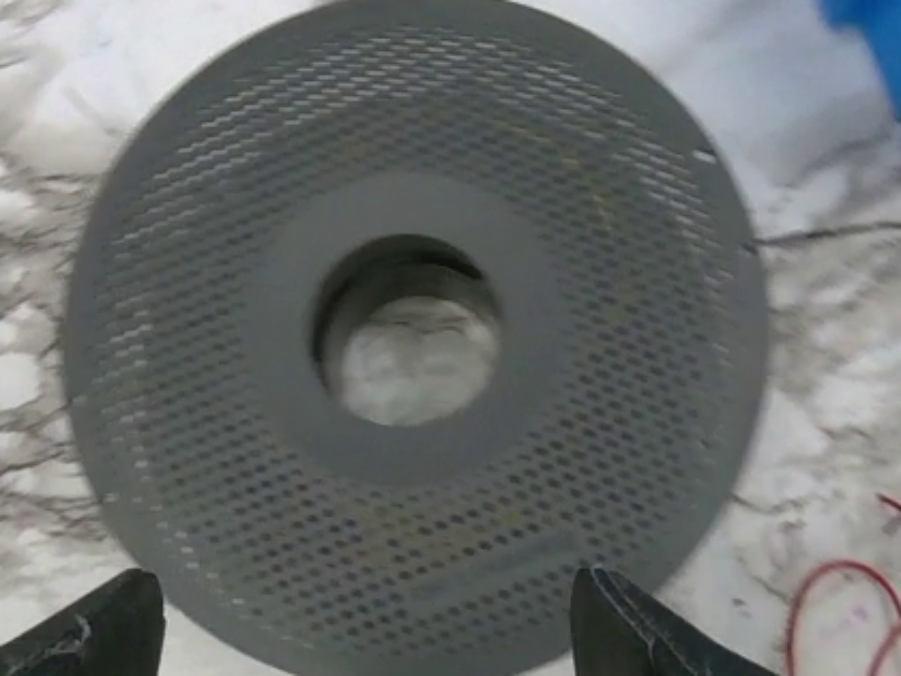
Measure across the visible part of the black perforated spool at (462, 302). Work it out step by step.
Real size ~ 19.6 cm
Edges: (128, 546), (698, 130)
Size in pixels = sqrt((698 - 128)**2 + (546 - 130)**2) = 706 px
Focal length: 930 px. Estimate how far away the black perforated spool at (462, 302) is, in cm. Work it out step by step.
Depth = focal length * real size / size in pixels = 930 * 19.6 / 706 = 25.8 cm
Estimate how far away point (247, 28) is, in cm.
34.2
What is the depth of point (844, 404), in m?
0.310
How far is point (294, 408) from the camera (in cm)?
25.9
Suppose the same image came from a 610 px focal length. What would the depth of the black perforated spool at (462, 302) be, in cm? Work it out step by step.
Depth = focal length * real size / size in pixels = 610 * 19.6 / 706 = 16.9 cm
